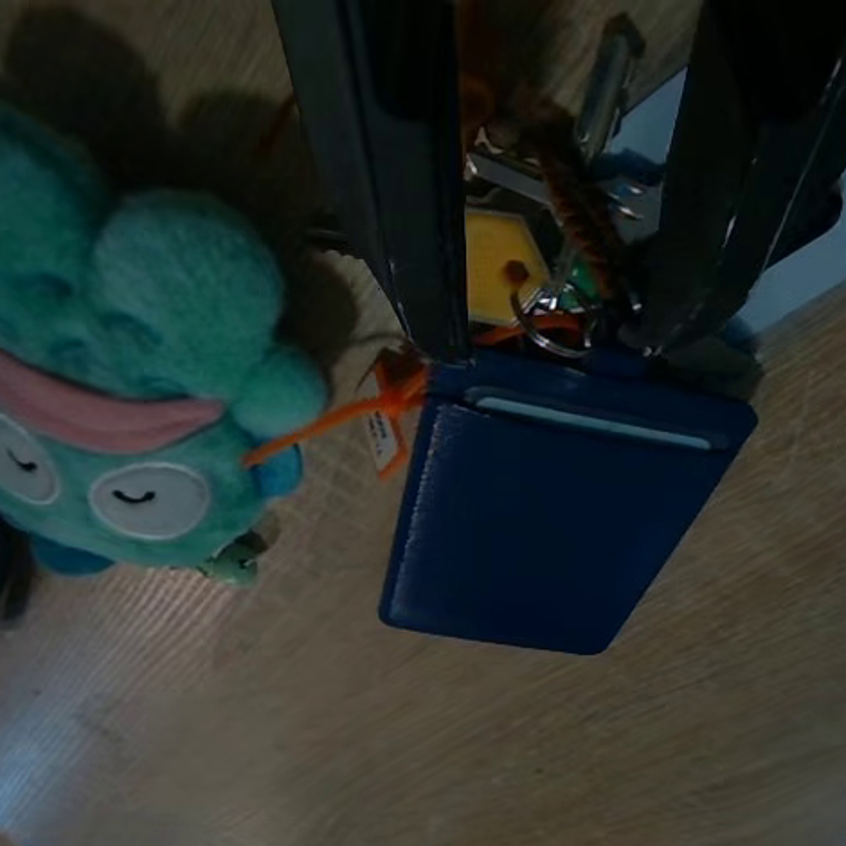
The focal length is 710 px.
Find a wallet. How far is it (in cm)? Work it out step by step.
Location: (549, 515)
Edges: (406, 480), (683, 536)
Apparent size = √((683 - 406)² + (536 - 480)²) = 283 px
Actual size ≈ 6.8 cm
Distance = focal length · actual size / apparent size = 710 · 6.8 / 283 = 17.1 cm
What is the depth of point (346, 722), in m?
0.26
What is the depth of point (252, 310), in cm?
12.6
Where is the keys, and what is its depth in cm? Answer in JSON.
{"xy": [542, 269], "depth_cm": 13.4}
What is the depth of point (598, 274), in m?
0.13
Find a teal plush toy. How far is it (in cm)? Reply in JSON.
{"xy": [119, 377], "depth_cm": 12.7}
